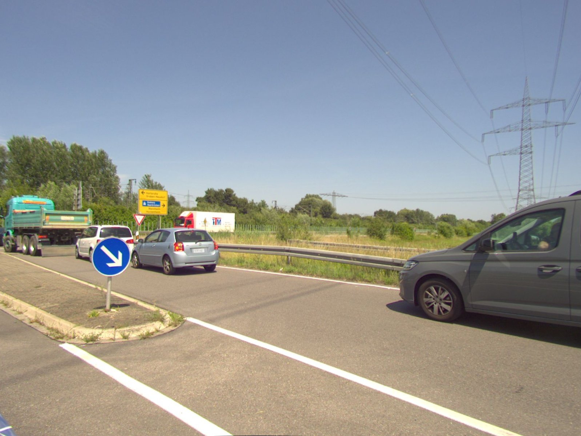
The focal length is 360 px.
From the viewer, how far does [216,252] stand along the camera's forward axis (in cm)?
1146

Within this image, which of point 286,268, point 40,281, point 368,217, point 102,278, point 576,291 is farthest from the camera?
point 368,217

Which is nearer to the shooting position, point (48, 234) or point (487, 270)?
point (487, 270)

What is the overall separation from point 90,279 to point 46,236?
11310 mm

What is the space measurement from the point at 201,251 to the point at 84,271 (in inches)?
180

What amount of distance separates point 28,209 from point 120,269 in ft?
45.0

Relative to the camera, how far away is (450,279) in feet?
18.0

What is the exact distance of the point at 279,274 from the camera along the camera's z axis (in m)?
11.3

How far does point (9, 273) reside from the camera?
34.4 feet

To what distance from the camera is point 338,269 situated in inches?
439

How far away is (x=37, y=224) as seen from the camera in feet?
58.4

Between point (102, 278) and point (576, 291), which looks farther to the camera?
point (102, 278)

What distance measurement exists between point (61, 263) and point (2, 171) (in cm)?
7169

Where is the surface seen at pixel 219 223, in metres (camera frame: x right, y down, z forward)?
(-9.87, 0.81, 49.43)

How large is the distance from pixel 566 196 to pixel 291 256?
27.1ft

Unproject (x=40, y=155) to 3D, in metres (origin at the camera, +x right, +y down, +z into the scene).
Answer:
(-53.66, -13.08, 73.73)

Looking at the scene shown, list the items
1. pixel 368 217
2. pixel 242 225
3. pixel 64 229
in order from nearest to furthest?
1. pixel 64 229
2. pixel 368 217
3. pixel 242 225

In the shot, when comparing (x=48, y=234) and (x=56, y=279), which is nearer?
(x=56, y=279)

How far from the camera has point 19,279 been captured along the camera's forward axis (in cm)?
900

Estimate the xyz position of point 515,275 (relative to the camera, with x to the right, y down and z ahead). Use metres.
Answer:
(2.85, 0.71, 4.86)

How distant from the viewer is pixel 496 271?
503cm

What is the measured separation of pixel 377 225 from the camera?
53702 millimetres

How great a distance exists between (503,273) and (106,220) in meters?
49.7
